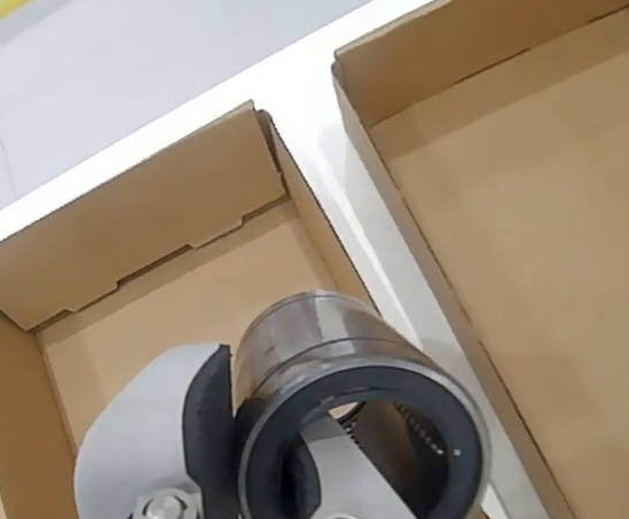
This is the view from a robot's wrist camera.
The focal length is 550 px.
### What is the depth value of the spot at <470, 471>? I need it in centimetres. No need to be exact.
12

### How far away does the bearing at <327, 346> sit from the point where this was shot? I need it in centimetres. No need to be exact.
12

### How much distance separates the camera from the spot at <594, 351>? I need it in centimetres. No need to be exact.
31

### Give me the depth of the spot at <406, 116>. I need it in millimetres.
398

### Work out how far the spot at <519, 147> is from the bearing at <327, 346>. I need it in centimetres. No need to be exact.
30

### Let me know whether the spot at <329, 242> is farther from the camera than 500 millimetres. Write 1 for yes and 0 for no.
0

